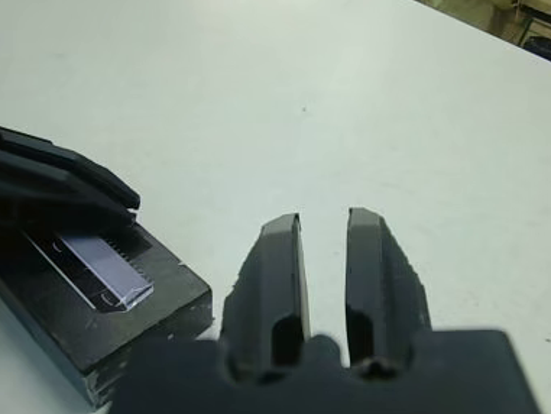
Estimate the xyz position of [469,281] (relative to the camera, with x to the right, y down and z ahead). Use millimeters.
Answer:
(107, 41, 224)

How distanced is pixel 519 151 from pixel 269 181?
21.9 centimetres

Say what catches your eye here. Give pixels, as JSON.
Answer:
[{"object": "box", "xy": [139, 335]}]

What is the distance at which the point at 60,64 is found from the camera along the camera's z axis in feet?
1.164

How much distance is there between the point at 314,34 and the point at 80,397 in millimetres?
420

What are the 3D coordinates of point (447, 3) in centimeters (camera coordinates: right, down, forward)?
(89.4, -105.6, 221.6)

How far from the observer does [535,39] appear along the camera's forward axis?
218.7 centimetres

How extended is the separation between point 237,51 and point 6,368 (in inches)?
12.85

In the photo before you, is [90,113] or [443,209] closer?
[443,209]

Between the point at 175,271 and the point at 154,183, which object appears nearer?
the point at 175,271

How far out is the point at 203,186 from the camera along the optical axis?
0.864 ft

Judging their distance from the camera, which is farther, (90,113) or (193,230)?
(90,113)

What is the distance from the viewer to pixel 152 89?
0.342m

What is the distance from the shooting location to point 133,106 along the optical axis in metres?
0.322

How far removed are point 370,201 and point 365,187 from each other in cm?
1.4

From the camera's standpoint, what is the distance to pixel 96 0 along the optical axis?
46.4cm

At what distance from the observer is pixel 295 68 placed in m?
0.404

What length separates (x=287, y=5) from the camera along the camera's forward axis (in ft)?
1.769
